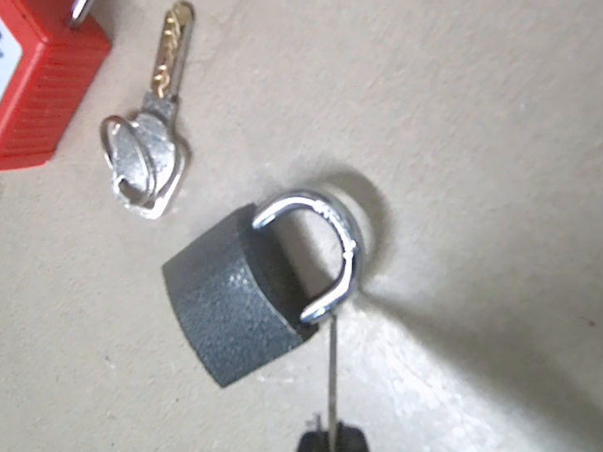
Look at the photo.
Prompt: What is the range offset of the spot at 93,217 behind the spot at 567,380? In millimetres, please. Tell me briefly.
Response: 59 millimetres farther.

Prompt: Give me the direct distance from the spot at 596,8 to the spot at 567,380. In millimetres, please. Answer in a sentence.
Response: My estimate is 65 millimetres.

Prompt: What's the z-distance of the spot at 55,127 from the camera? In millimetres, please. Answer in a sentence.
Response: The depth is 160 millimetres.

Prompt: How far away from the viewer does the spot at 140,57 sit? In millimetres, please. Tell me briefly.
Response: 147 millimetres.

